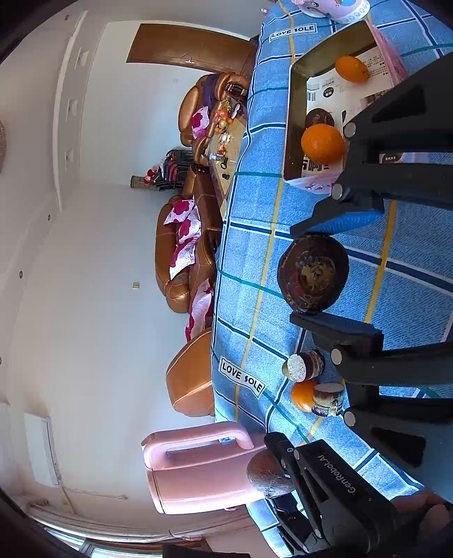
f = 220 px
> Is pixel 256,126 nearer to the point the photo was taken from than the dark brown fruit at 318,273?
nope
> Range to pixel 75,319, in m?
1.912 m
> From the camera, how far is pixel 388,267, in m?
0.147 m
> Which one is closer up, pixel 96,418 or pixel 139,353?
pixel 96,418
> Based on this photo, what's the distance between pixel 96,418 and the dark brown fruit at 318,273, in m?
2.353 m
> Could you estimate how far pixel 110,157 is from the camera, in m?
3.164 m
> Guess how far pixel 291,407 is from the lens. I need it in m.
0.240 m
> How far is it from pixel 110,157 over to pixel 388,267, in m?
4.654 m
